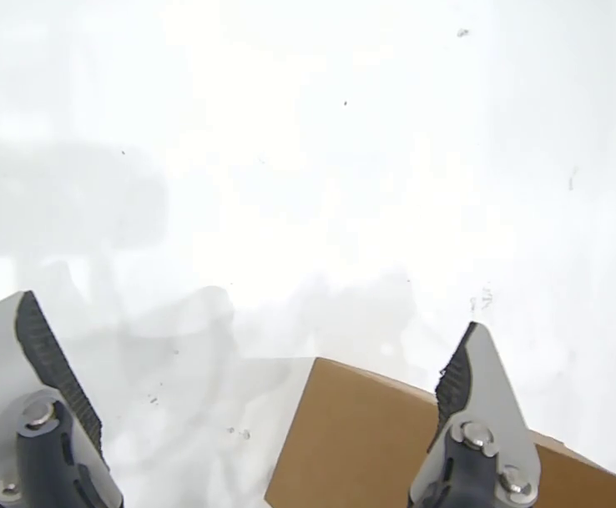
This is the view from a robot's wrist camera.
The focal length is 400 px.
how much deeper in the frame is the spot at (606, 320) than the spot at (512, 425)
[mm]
Along the viewing axis, the spot at (606, 320) lies beyond the spot at (512, 425) by 302 millimeters.

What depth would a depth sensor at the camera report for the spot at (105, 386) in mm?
The camera is separated from the spot at (105, 386) by 144 millimeters.

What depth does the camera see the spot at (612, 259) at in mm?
Relative to the camera, the spot at (612, 259) sits at a depth of 392 millimeters.

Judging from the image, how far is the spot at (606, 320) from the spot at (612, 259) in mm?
From the spot at (606, 320) to the spot at (612, 259) it is 57 millimeters.

